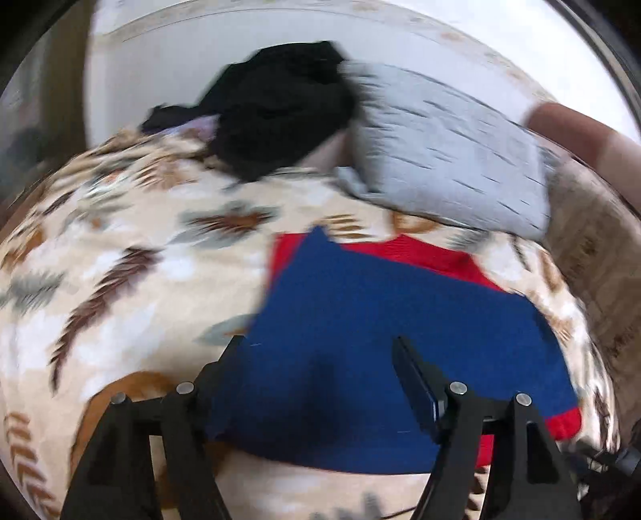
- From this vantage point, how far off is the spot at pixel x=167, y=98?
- 62.0 cm
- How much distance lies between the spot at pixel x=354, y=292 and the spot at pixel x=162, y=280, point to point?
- 20.7 cm
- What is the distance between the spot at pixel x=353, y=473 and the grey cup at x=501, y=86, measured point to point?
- not in frame
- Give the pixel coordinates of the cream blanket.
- x=132, y=288
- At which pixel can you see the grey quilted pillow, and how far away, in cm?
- x=449, y=160, 38.7 cm
